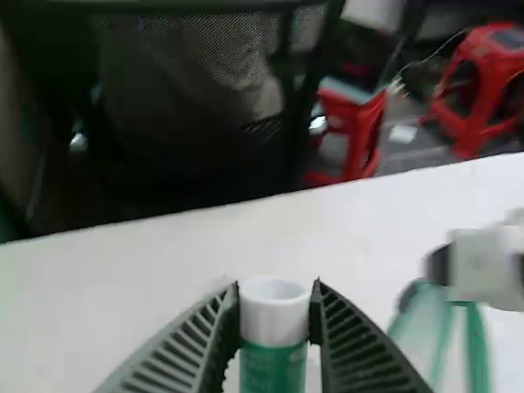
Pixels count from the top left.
> I need the width of the white plastic cap.
A. 2.0 cm B. 1.0 cm
A
> Please report the distance between the lens and the white plastic cap.
A. 30.0 cm B. 11.7 cm C. 48.2 cm D. 18.7 cm
B
